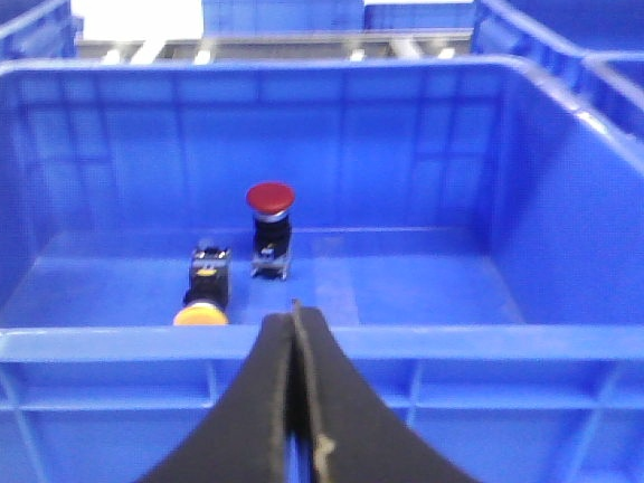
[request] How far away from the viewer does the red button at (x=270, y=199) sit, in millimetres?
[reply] Close to 428mm.
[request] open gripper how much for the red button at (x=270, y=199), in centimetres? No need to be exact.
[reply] Best guess: 4cm.
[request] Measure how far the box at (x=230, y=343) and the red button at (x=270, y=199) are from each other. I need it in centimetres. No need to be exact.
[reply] Around 25cm, point to point.
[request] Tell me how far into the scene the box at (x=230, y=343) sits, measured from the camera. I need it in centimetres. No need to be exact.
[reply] The camera is 18cm from the box at (x=230, y=343).
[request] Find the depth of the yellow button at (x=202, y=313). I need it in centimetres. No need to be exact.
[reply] Its depth is about 38cm.
